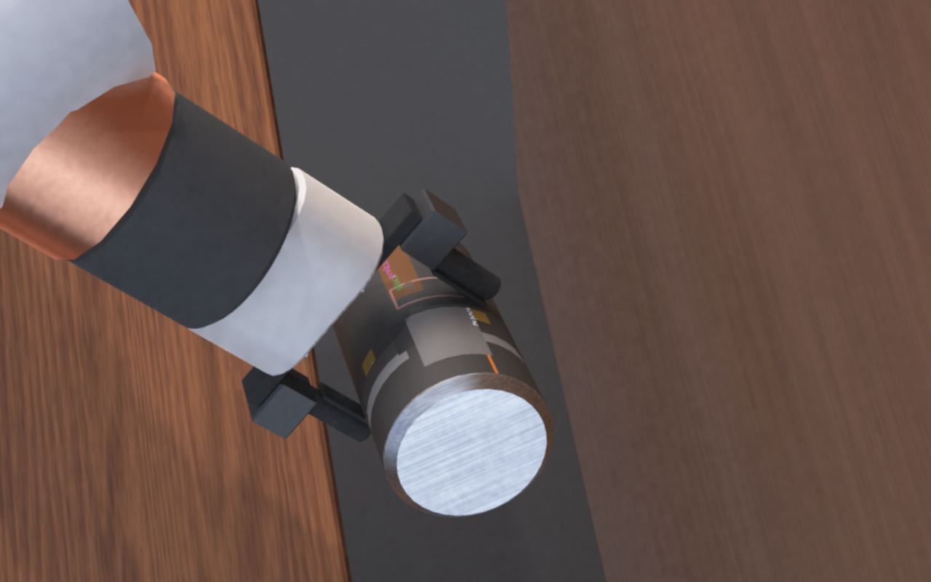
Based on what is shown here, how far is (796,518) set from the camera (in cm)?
72.5

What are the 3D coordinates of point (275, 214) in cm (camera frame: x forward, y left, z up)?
(64.5, 6.8, 2.7)

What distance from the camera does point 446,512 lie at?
2.258 ft

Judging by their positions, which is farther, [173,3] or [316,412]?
[173,3]

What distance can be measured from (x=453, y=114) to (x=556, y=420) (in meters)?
0.385

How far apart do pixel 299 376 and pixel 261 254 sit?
0.091 metres

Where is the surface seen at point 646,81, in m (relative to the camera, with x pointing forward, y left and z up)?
(0.898, -0.090, 0.104)

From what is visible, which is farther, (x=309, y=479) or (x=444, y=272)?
(x=309, y=479)

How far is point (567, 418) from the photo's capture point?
185.5 cm

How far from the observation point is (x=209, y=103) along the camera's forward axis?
946 mm

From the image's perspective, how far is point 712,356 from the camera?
857mm

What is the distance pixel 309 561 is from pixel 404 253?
177 mm

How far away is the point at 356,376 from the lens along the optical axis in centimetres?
71.4

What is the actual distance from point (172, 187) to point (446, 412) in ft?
0.427

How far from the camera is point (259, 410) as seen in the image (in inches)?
27.80

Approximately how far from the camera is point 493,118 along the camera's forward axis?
2.016m

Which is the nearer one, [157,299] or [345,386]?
[157,299]

